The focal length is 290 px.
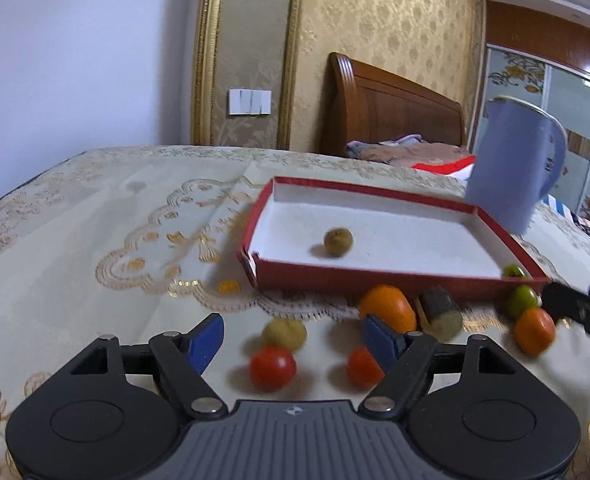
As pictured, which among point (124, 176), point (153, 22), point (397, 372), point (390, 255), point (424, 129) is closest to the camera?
point (397, 372)

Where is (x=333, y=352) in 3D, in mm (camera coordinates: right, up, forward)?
(26, -76, 189)

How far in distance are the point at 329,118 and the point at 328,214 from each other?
1.035 metres

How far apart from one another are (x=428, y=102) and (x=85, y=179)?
6.691 feet

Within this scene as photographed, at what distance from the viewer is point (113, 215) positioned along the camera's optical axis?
0.325 m

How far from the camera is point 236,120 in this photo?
0.956 metres

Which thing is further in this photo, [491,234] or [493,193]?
[493,193]

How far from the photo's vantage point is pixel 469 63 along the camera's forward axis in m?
2.149

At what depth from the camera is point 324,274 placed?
0.221m

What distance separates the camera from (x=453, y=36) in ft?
5.869

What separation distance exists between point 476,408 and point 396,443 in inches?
0.88

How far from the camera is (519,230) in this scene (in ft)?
1.375

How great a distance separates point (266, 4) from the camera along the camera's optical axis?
798 mm

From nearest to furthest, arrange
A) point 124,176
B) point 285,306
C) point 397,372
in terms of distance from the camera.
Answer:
point 397,372, point 285,306, point 124,176

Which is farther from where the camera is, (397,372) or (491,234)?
(491,234)

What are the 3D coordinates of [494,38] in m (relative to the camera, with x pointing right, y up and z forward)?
(2.435, 2.482, 2.313)

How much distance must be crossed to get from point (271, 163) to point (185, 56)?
0.581m

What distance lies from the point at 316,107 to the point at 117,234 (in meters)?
1.140

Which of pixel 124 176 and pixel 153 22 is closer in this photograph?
pixel 124 176

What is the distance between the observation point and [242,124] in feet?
3.211

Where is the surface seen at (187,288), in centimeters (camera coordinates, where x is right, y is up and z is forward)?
(-8.7, -3.9, 22.7)

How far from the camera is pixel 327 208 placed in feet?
1.289
